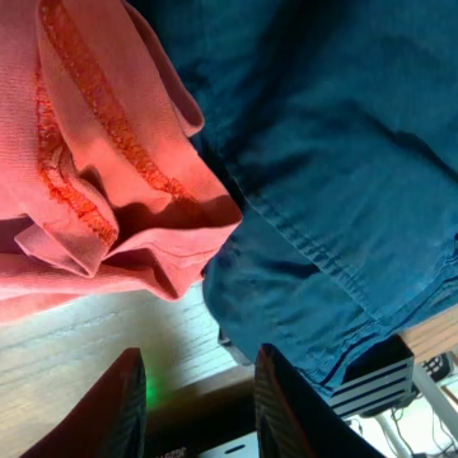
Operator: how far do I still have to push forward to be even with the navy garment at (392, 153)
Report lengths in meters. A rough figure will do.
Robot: 0.07 m
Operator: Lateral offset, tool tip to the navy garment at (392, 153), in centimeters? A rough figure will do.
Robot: 7 cm right
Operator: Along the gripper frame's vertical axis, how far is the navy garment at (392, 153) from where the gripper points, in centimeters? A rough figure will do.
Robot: 3 cm up
